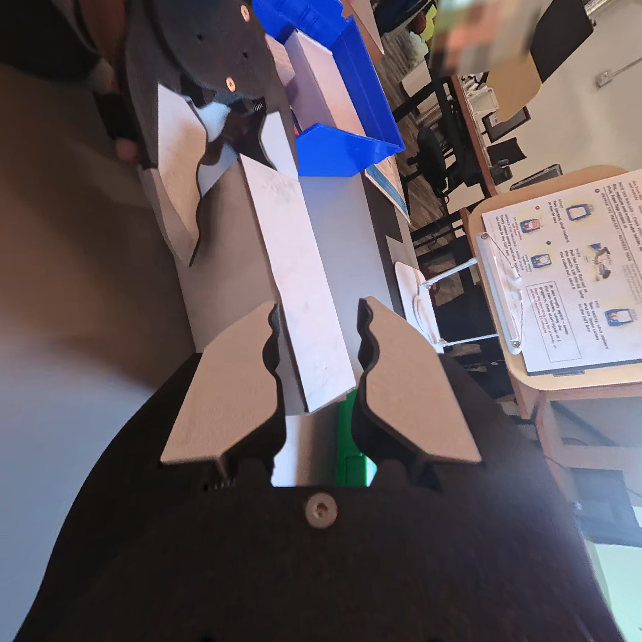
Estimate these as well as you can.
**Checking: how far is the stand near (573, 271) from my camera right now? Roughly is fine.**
approximately 43 centimetres

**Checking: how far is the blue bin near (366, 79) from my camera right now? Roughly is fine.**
approximately 44 centimetres

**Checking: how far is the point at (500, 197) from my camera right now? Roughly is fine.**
approximately 48 centimetres

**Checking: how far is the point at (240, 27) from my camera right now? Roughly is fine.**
approximately 16 centimetres

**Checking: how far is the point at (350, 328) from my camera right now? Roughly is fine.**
approximately 38 centimetres

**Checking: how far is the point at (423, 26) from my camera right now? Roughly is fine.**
approximately 448 centimetres

